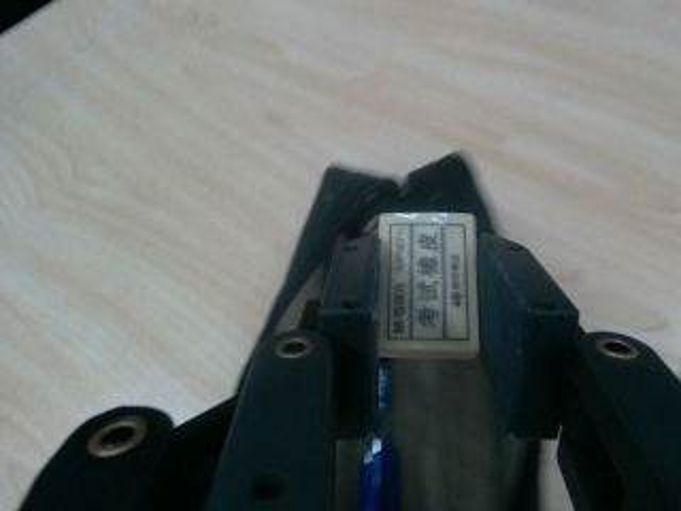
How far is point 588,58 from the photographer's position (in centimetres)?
28.3

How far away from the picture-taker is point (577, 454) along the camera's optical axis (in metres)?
0.066

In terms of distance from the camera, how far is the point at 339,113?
0.298 meters

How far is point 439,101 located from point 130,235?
7.98 inches

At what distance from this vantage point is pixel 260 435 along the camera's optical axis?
5.6 centimetres

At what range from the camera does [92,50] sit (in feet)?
1.251

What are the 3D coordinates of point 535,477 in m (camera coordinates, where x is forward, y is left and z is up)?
(0.178, -0.078, -0.089)

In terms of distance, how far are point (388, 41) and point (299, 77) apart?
0.069 meters

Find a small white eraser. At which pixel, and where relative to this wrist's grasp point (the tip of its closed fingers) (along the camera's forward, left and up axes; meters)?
(426,282), offset (-0.002, -0.001, 0.000)

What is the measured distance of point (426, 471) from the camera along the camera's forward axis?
187 mm

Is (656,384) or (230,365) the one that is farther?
(230,365)

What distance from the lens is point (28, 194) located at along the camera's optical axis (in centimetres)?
31.1

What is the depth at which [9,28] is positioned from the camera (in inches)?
16.62

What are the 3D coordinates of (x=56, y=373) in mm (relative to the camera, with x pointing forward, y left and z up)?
(243, 141, -59)

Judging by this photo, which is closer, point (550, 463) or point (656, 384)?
point (656, 384)

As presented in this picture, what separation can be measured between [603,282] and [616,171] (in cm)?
6.9

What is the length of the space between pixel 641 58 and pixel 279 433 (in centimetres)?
32.9

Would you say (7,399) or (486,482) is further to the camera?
(7,399)
